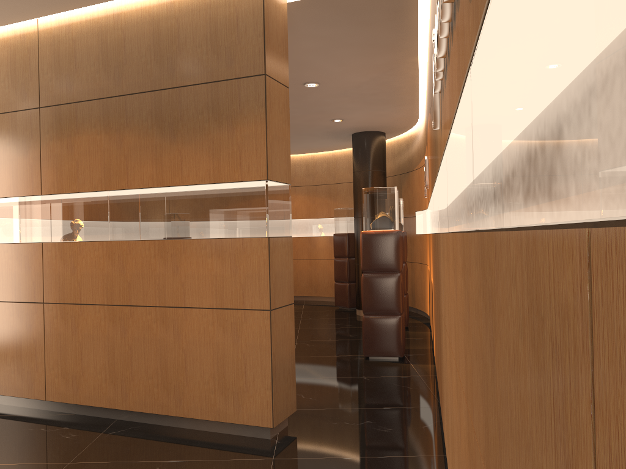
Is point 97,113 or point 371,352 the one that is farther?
point 371,352

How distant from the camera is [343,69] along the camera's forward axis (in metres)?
6.08

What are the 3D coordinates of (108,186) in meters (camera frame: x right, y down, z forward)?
(-1.64, -0.38, 4.35)

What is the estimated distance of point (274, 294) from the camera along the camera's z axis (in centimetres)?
386

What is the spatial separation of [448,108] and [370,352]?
4.49m

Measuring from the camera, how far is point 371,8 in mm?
4448

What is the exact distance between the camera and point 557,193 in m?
0.52

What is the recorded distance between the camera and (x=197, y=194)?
4.04 m

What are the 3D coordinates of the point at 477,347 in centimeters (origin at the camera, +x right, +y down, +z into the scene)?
(39, 27, 127)

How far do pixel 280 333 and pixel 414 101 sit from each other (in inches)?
188

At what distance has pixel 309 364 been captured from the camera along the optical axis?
6114 millimetres

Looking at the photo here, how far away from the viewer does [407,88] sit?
6902 mm

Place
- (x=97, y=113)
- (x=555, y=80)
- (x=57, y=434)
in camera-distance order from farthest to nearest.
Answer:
1. (x=97, y=113)
2. (x=57, y=434)
3. (x=555, y=80)

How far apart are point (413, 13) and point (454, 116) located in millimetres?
3065

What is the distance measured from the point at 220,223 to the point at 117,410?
71.3 inches

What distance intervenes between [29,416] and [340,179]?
833cm

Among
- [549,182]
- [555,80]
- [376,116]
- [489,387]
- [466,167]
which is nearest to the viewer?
[555,80]

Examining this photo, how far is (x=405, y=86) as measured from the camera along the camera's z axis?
268 inches

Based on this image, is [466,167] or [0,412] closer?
[466,167]

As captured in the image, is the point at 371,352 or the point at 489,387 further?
the point at 371,352

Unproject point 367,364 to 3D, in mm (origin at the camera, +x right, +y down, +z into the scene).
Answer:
(604, 1456, 6048)

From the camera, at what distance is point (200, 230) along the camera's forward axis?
13.2 feet

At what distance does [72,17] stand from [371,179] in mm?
6075
